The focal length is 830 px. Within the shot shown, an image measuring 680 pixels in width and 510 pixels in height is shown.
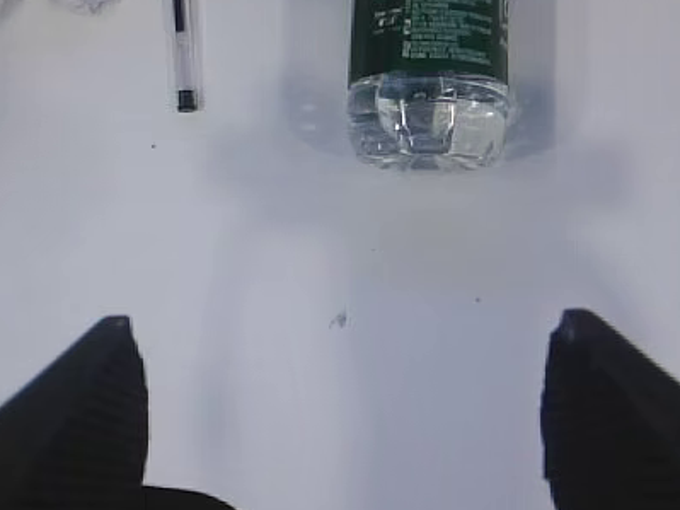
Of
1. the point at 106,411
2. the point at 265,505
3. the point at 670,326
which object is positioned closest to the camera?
the point at 106,411

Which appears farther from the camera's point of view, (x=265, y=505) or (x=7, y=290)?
(x=7, y=290)

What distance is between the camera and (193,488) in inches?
14.20

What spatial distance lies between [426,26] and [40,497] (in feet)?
0.759

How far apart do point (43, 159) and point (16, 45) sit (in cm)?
5.8

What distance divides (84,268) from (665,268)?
0.800 feet

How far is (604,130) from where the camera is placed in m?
0.325

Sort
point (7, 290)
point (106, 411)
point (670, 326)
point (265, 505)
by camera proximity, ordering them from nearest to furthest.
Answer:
point (106, 411)
point (670, 326)
point (265, 505)
point (7, 290)

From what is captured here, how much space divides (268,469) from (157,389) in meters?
0.059

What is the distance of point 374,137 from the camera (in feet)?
0.981

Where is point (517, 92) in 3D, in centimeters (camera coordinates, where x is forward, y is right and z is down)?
(33.3, 7.2, -6.5)

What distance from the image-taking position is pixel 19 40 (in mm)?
392

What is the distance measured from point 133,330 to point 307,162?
106 millimetres

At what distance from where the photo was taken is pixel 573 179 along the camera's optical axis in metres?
0.327

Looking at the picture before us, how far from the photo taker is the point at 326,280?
35.0 centimetres

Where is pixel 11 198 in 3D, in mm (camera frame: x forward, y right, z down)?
(389, -152, -26)

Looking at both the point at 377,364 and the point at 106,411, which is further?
the point at 377,364

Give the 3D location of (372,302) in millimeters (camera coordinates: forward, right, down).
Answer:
(345, 13, 19)

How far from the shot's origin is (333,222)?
13.80 inches

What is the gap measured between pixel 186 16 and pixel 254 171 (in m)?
0.079

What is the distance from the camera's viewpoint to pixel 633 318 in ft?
1.048

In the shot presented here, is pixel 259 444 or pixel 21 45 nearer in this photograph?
pixel 259 444

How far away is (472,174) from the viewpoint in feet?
1.104
